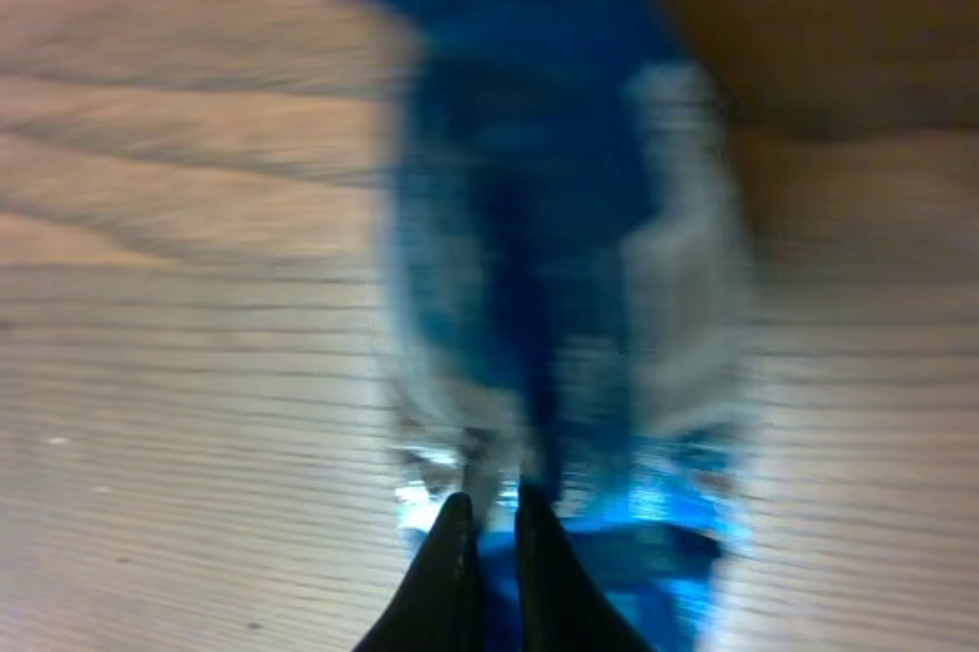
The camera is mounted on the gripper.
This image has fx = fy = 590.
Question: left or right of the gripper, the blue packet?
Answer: right

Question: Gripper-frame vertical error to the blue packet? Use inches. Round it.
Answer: up 1 inch

